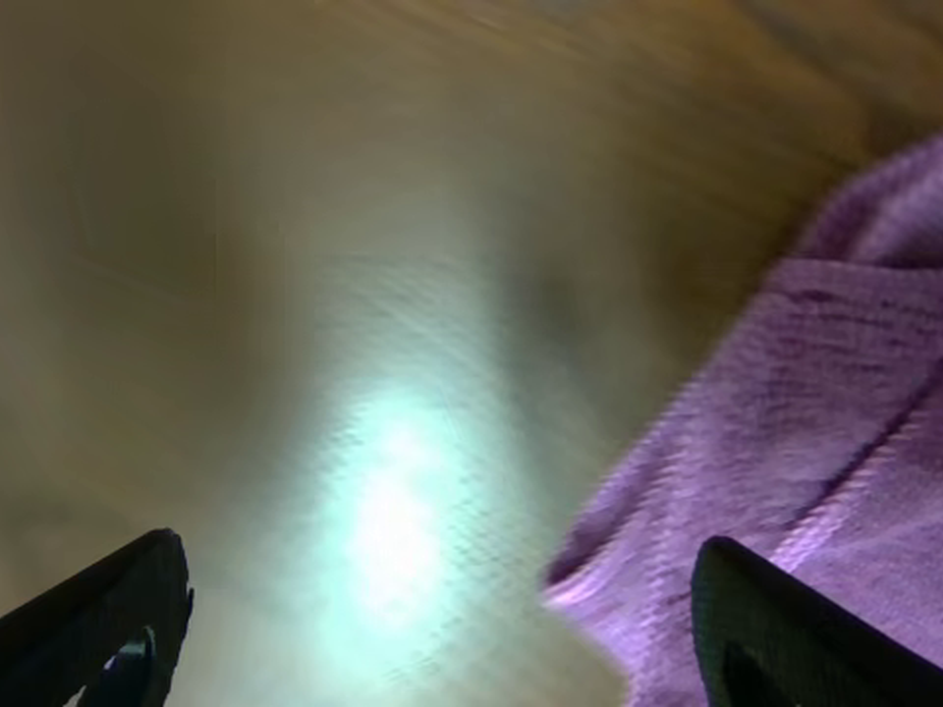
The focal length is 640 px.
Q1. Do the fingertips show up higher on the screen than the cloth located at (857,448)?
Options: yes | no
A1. no

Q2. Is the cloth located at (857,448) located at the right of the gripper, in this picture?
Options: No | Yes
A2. Yes

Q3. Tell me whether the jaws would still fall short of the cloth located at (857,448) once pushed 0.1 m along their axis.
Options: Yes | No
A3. No

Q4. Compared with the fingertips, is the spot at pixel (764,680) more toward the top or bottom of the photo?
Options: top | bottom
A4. bottom

